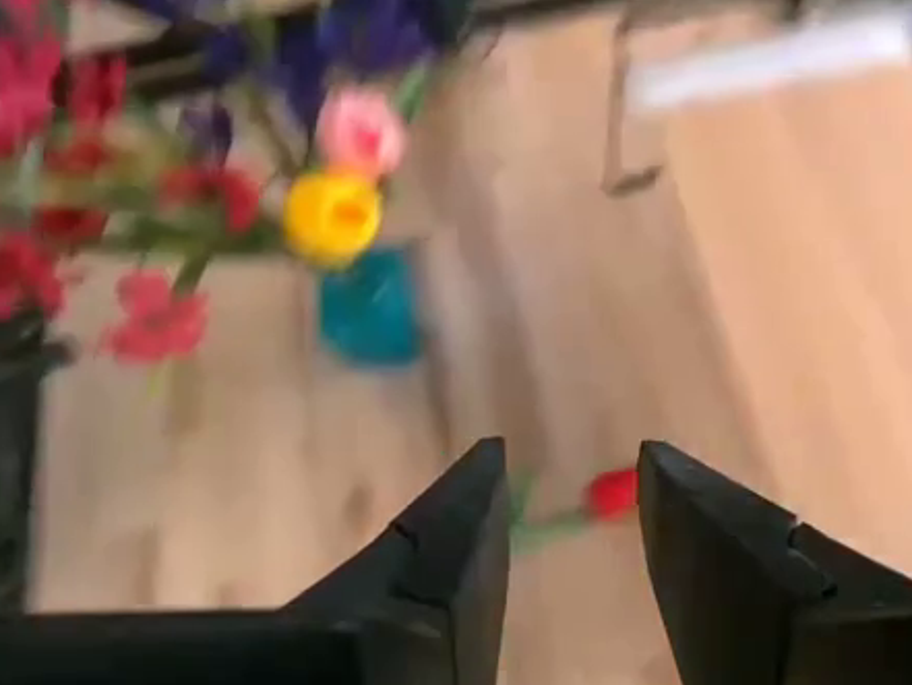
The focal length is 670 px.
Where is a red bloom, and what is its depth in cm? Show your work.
Pixel: (160, 334)
Edge pixels: (149, 361), (167, 280)
Apparent size = sqrt((167 - 149)^2 + (361 - 280)^2) = 83 px
True size: about 3.0 cm
Distance = focal length * true size / apparent size = 670 * 3.0 / 83 = 24.2 cm
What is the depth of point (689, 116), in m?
0.446
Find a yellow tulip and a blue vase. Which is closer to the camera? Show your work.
Yellow tulip: pixel (333, 199), depth: about 24.7 cm
Blue vase: pixel (367, 292), depth: about 45.8 cm
Depths: 24.7 < 45.8
Answer: yellow tulip
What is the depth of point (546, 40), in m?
0.679
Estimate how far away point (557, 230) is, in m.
0.588
